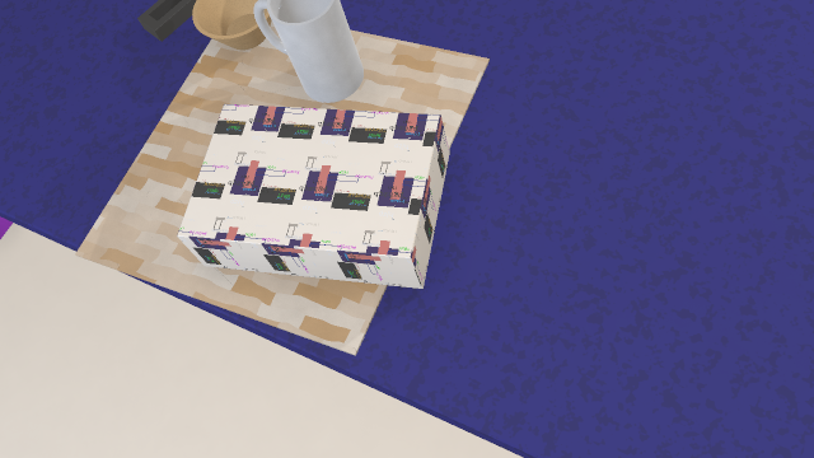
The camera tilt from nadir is 30°.
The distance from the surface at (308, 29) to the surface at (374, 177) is 6.1 in.
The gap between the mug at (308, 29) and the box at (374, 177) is 2.0 in.
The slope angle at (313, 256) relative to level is 90°.
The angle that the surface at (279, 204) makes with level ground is 0°.
